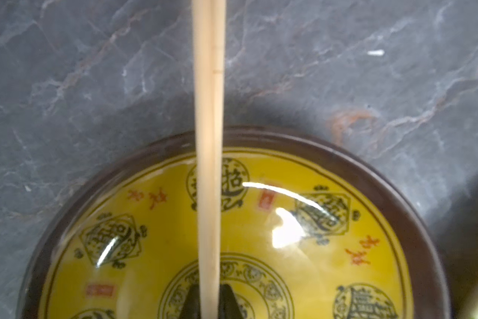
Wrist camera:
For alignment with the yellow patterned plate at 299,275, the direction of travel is right.
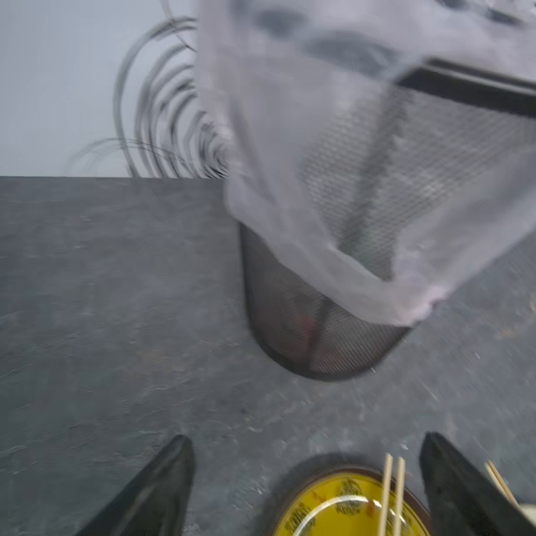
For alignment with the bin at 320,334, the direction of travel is right.
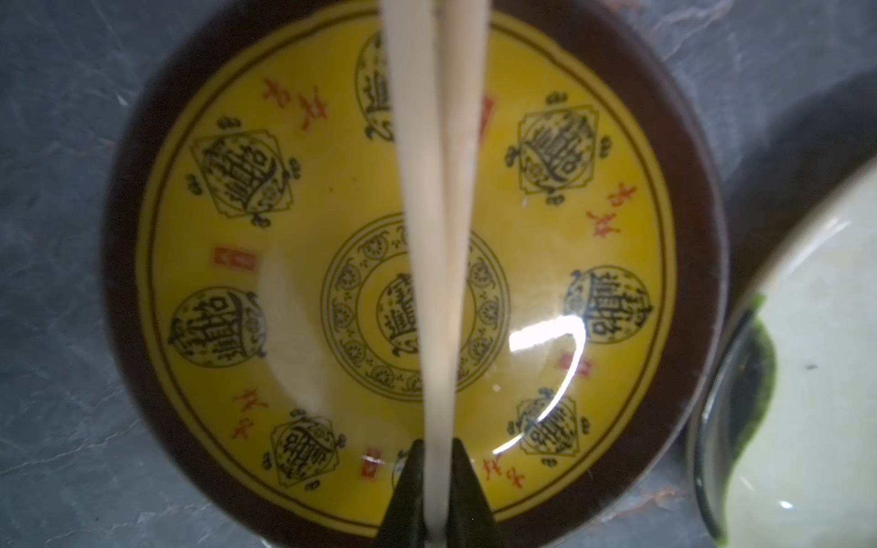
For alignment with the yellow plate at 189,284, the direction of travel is left.
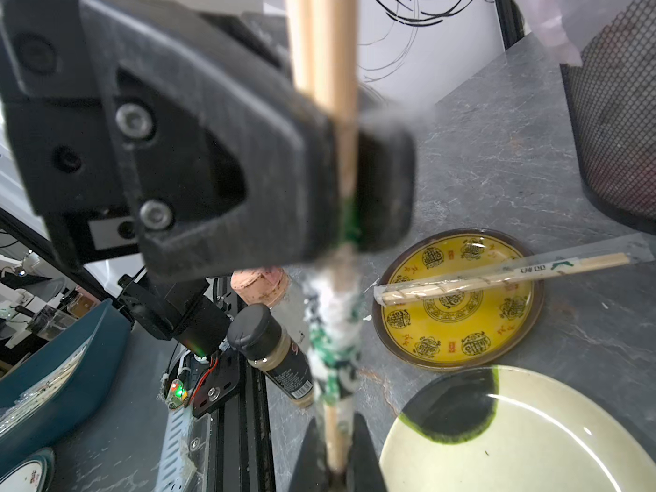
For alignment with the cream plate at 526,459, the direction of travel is right.
